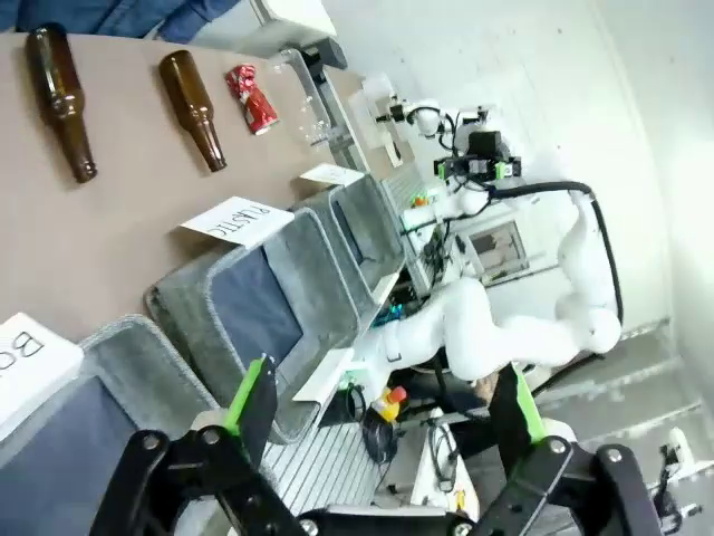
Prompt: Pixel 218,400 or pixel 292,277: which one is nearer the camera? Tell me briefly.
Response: Of the two, pixel 218,400 and pixel 292,277, the one nearest the camera is pixel 218,400.

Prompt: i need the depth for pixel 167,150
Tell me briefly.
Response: Along the camera's viewing axis, pixel 167,150 is 18.6 inches out.

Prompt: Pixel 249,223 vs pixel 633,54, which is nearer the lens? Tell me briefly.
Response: Of pixel 633,54 and pixel 249,223, the one nearer the lens is pixel 249,223.

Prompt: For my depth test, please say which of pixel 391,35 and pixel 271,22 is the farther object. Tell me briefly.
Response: Comparing pixel 391,35 with pixel 271,22, the object at greater depth is pixel 391,35.

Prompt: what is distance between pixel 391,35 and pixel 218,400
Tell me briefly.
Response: A string stretched from pixel 391,35 to pixel 218,400 would measure 113.7 inches.

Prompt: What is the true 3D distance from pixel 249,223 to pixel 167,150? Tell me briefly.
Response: Pixel 167,150 lies at a distance from pixel 249,223 of about 6.4 inches.

